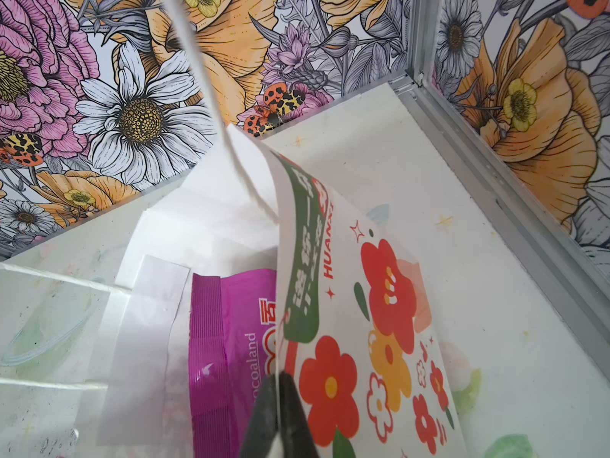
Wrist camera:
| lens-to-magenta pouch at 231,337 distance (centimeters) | 19.0 |
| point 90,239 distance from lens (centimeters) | 58.0 |
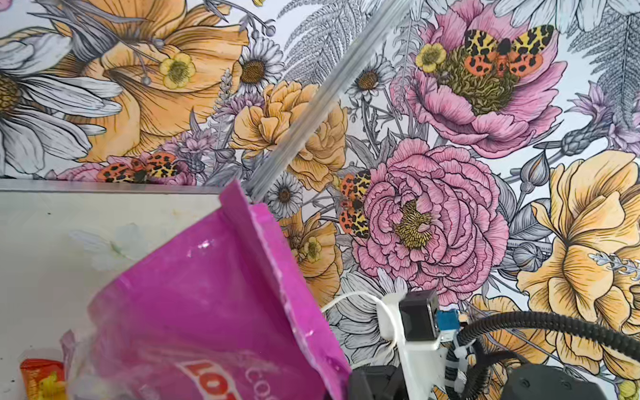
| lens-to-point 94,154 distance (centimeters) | 61.1 |
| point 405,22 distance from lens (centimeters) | 71.2 |
